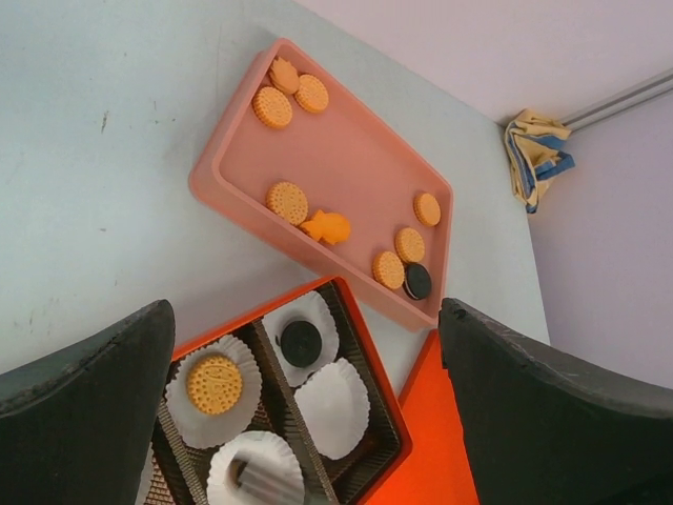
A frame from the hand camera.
**Question:** Can I get the width of the orange cookie at (272,107)? Reply in plain English.
**Answer:** The breadth of the orange cookie at (272,107) is about 47 mm.

**Question:** How far from the camera would you say the pale pink shallow tray at (337,153) is? Reply in plain English.
**Answer:** In this image, the depth of the pale pink shallow tray at (337,153) is roughly 561 mm.

**Question:** Find the distance between the orange cookie at (272,107) and the camera. Reply in plain English.
**Answer:** The orange cookie at (272,107) appears at a camera distance of 494 mm.

**Question:** So how far away from us is the black cookie at (417,281) in this picture? Reply in plain English.
**Answer:** The range from the camera to the black cookie at (417,281) is 574 mm.

